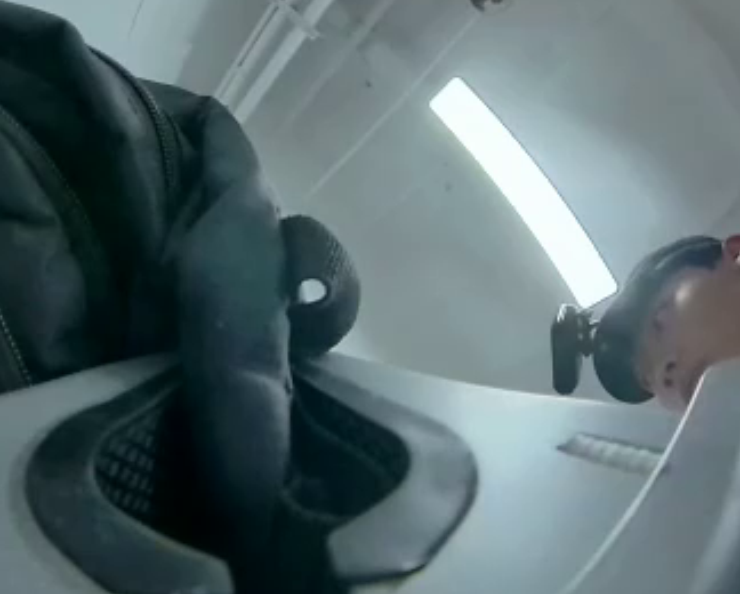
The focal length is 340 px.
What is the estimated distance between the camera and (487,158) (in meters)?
1.585

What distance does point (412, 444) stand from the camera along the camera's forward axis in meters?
0.076

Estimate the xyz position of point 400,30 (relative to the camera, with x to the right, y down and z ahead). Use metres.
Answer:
(0.343, -1.710, 1.956)

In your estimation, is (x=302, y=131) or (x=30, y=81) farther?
(x=302, y=131)

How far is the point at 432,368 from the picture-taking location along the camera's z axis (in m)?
2.749

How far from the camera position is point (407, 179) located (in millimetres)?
2355

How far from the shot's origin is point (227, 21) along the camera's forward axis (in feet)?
5.021

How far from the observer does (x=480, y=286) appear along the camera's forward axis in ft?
8.004

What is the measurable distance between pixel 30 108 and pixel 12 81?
0.055 ft

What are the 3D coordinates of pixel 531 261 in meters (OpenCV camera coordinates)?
(1.015, -0.178, 2.293)

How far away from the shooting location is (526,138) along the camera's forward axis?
2042mm

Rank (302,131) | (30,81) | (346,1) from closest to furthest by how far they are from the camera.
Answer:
(30,81) < (346,1) < (302,131)

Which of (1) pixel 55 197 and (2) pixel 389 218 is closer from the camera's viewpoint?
(1) pixel 55 197

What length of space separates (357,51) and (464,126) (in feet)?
3.858

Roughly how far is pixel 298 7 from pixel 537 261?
2053 mm

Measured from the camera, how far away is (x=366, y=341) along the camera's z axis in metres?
2.644

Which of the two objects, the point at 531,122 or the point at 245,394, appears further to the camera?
the point at 531,122

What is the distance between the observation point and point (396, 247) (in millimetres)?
2545

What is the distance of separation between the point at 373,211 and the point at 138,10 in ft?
6.566

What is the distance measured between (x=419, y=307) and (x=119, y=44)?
254.2 centimetres

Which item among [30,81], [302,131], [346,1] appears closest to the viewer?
[30,81]

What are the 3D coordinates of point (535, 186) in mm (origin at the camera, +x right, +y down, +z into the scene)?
(765, -444, 1565)

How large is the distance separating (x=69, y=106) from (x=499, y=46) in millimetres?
2446
